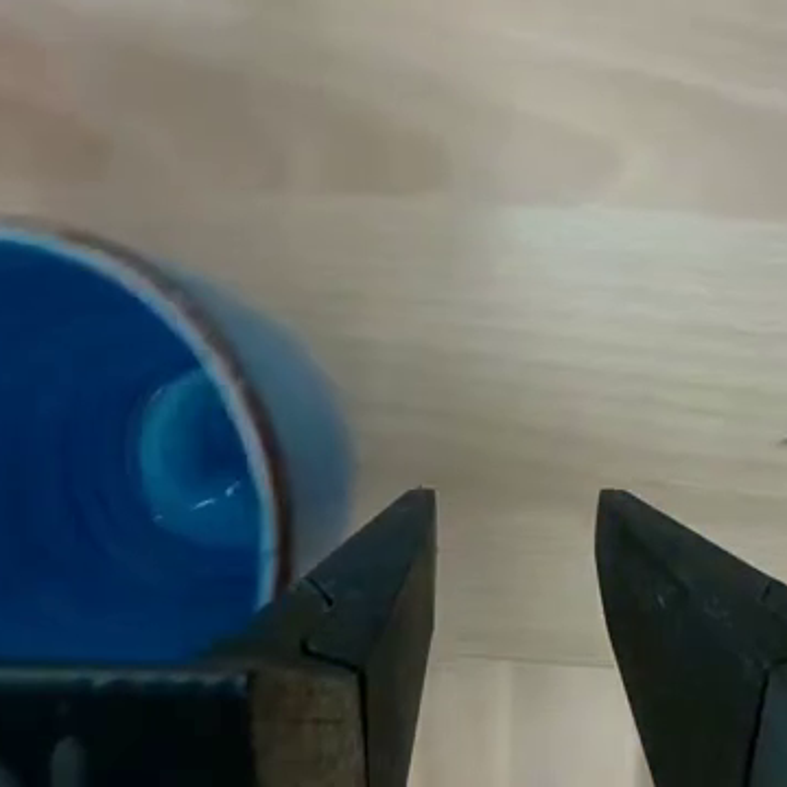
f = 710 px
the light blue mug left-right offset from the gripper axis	Left: 11.1 centimetres.
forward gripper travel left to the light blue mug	6.3 centimetres.
